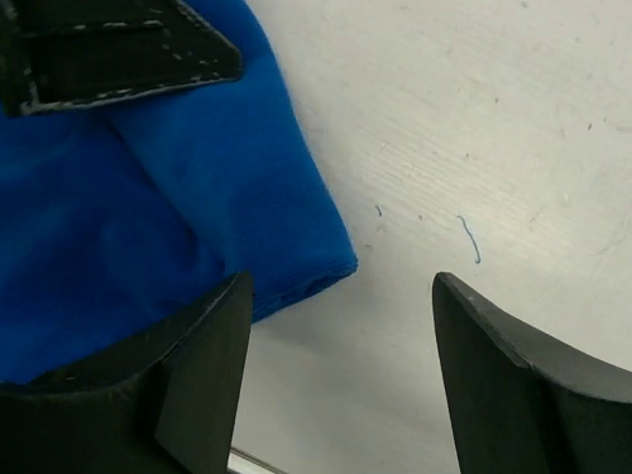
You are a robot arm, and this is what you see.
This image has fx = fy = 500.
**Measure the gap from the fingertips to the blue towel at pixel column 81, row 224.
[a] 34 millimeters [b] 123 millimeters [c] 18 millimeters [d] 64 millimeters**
[b] 123 millimeters

